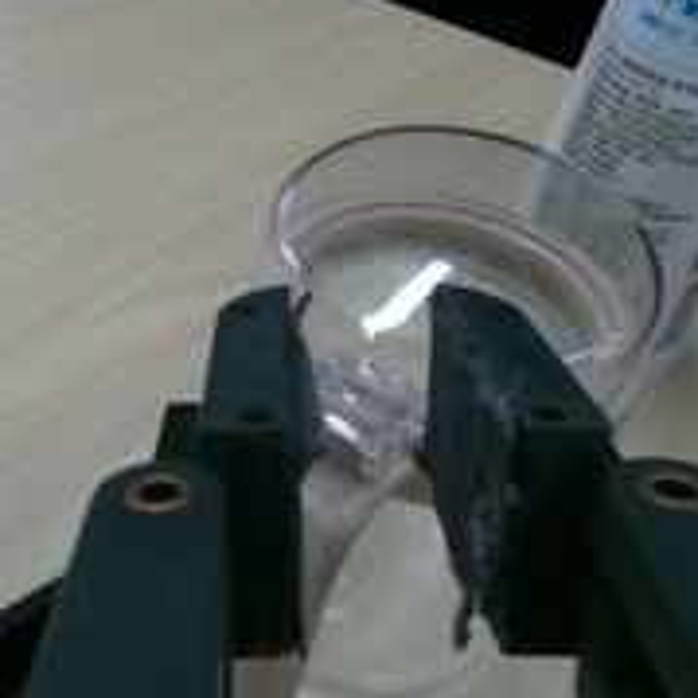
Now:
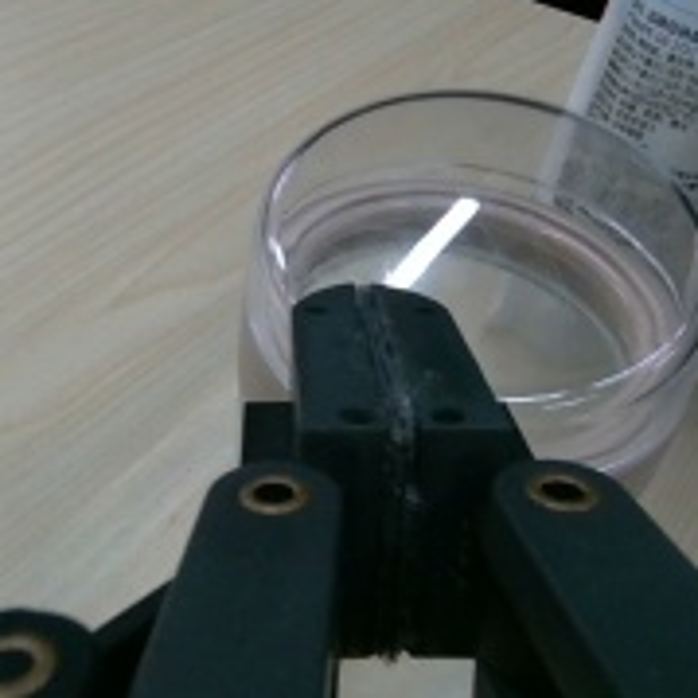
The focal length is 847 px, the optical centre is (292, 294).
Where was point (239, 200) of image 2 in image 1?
[238, 219]
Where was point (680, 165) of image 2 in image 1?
[647, 197]
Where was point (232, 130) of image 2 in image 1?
[233, 155]
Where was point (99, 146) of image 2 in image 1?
[107, 163]
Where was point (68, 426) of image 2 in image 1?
[72, 416]
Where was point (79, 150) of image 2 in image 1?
[88, 165]
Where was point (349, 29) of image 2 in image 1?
[346, 67]
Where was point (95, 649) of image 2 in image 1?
on the gripper
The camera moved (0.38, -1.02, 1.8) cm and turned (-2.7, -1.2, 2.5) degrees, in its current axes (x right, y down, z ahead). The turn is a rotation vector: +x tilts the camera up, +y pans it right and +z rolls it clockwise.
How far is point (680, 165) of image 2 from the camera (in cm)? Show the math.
In image 1: (647, 197)
Lens distortion: small
Corrected for the turn = (647, 197) rotated by (2.7, 1.2, -2.5) degrees = (665, 139)
Shift in y = 139 - 165 = -26 px
Pixels from centre = 139 - 294 = -155 px
Depth = (focal length * move down - pixels from centre * move ahead) / shift = (847 * (-1.02) - (-155) * 1.8) / (-26) = (-863.94 - (-279)) / (-26) = -584.94 / (-26) = 22.5 cm
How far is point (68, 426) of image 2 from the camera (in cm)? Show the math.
In image 1: (72, 416)
Lens distortion: small
Corrected for the turn = (72, 416) rotated by (2.7, 1.2, -2.5) degrees = (97, 384)
Shift in y = 384 - 426 = -42 px
Pixels from centre = 384 - 294 = 90 px
Depth = (focal length * move down - pixels from centre * move ahead) / shift = (847 * (-1.02) - 90 * 1.8) / (-42) = (-863.94 - 162) / (-42) = -1025.94 / (-42) = 24.4 cm
